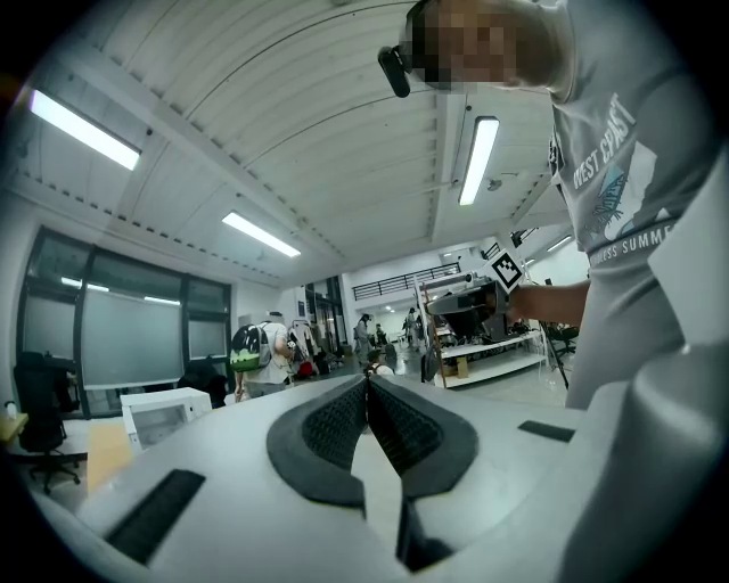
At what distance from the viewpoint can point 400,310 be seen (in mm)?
5127

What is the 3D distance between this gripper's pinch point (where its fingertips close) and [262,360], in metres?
1.703

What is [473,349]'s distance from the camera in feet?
8.498

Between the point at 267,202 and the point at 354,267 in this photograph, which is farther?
the point at 354,267

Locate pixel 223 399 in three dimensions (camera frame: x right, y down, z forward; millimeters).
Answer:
(-1627, 1228, 1438)

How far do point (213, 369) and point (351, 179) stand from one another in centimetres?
274.9

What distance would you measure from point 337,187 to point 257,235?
3.783 ft

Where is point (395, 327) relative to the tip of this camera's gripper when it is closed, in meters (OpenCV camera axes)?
(0.885, 1.022, 4.984)

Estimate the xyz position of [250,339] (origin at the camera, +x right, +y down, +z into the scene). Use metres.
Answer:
(-1.062, 0.440, 1.369)

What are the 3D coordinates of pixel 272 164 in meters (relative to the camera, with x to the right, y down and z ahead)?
(-0.949, -1.298, 1.385)

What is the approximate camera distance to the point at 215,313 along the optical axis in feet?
9.281

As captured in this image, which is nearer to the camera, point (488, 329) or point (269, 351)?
point (488, 329)

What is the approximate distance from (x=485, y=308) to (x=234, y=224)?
7.437ft

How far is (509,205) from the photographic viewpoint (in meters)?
2.586

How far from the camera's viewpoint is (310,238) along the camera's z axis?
2.564 metres

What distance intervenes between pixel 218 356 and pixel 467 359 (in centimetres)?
489.5

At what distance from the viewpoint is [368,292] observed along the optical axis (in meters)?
5.251

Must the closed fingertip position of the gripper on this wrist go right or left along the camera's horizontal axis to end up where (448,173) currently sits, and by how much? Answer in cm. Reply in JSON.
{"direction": "right", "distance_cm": 94.3}

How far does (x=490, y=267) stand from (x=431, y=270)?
5265 millimetres

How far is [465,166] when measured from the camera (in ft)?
5.664

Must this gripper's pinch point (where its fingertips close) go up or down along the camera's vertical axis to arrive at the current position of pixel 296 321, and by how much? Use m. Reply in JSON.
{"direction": "down", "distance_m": 0.766}

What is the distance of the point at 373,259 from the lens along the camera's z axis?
3.749 meters

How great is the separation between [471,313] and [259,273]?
4.433 m

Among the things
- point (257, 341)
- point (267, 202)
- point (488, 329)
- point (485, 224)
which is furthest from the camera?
point (485, 224)

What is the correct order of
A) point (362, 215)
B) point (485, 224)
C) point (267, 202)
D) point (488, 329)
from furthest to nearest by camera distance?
point (485, 224) → point (362, 215) → point (267, 202) → point (488, 329)

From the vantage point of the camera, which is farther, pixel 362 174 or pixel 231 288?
pixel 231 288

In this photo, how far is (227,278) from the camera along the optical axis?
293.0 centimetres
